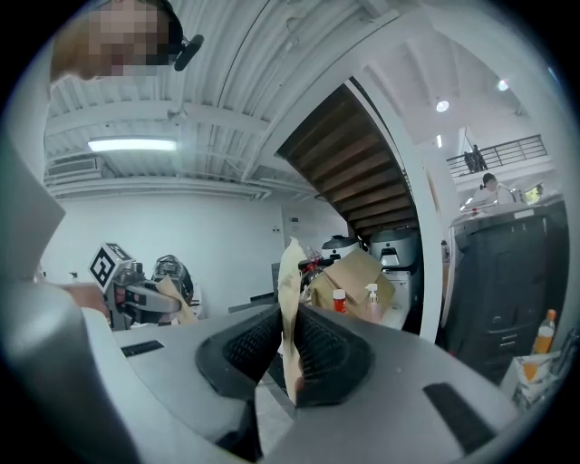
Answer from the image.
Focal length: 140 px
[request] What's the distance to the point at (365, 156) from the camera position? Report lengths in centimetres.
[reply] 154.7
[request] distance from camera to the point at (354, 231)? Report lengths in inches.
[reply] 112.2
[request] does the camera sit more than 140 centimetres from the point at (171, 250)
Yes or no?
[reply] yes
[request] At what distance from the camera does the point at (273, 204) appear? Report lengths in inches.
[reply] 130.0
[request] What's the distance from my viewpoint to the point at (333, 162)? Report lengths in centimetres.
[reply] 179.5
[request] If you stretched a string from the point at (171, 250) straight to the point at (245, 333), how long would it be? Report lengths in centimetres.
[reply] 284.9
